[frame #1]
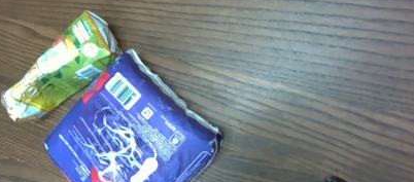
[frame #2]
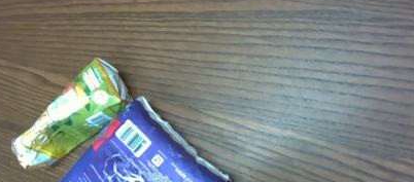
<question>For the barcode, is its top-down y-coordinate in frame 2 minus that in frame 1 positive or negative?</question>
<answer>positive</answer>
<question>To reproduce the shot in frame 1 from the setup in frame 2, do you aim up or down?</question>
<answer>down</answer>
